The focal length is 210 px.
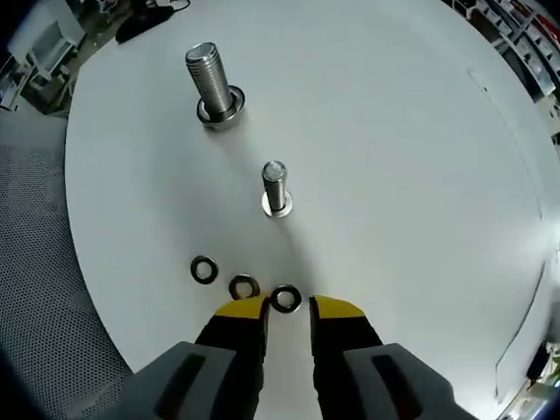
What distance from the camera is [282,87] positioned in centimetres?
16.3

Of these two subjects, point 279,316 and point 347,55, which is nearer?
point 279,316

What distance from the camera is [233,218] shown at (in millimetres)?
143

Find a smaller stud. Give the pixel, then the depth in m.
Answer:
(276,186), 0.092 m

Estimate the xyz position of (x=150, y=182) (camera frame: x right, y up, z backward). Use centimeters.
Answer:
(-10.8, 2.3, -14.7)

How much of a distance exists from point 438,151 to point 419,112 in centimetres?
4.6

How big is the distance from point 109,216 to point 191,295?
10.7cm

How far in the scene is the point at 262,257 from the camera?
0.456 feet

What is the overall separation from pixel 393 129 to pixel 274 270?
0.16 m

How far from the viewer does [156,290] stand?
133 millimetres

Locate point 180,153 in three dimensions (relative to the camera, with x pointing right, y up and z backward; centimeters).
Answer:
(-8.1, 4.6, -15.1)

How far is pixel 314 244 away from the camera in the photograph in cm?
14.1

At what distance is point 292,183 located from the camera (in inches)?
5.82

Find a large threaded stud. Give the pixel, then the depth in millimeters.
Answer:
(211,82), 103 millimeters

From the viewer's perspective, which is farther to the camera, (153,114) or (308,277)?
(153,114)

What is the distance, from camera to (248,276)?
0.447 feet

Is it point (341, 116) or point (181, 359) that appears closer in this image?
point (181, 359)

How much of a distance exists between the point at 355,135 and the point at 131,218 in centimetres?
20.0

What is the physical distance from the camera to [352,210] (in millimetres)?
145
